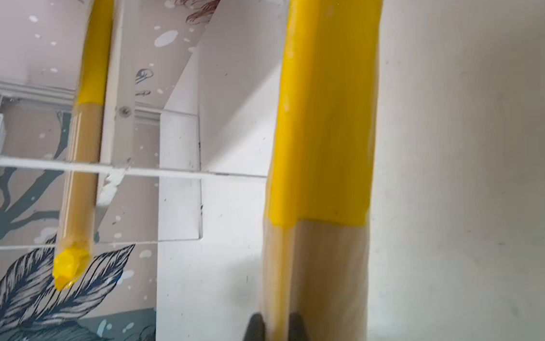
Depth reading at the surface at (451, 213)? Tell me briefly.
Approximately 18.6cm.

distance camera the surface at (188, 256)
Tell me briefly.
Approximately 56.4cm.

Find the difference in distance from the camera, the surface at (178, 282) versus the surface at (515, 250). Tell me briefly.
About 44.6cm further away.

